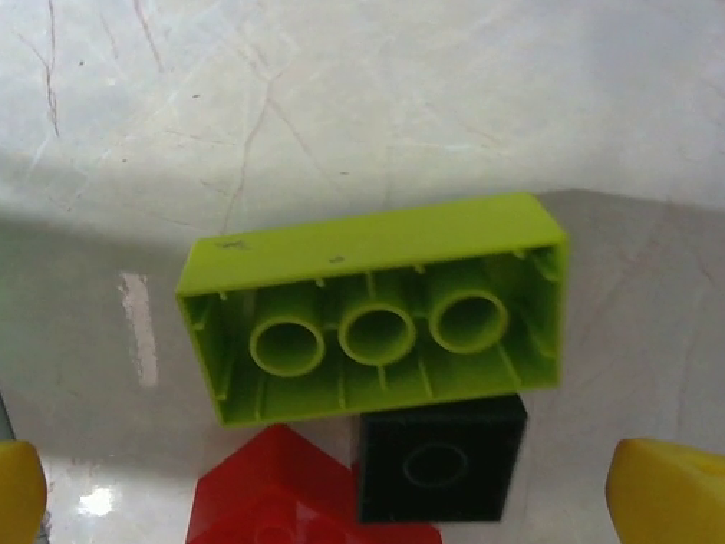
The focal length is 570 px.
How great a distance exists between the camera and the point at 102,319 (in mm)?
118

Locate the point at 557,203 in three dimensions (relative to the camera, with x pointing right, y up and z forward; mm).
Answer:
(38, 14, 113)

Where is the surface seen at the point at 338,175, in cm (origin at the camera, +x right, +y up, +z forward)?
(-0.5, 1.8, 10.6)

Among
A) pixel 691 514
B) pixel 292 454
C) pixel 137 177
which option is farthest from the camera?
pixel 292 454

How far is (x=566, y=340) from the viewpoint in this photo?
131 mm

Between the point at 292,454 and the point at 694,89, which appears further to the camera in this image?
the point at 292,454

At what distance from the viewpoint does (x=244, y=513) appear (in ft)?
0.414

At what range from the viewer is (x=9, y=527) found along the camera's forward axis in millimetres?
81

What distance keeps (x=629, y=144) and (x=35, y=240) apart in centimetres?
11.6

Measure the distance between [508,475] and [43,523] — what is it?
0.125m

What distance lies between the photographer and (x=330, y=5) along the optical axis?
0.091 metres

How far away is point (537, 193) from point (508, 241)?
2.6cm

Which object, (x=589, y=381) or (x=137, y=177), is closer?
(x=137, y=177)

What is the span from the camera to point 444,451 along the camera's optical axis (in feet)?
0.376

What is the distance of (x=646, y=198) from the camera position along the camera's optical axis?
11.4cm

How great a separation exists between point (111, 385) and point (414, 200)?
0.081 meters

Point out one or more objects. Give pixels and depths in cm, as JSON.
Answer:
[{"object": "red brick", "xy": [313, 543], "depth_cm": 13.1}, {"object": "lime green brick", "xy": [373, 277], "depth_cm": 9.9}, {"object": "black brick", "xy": [442, 464], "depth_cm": 11.7}]

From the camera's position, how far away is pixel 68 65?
0.300 feet
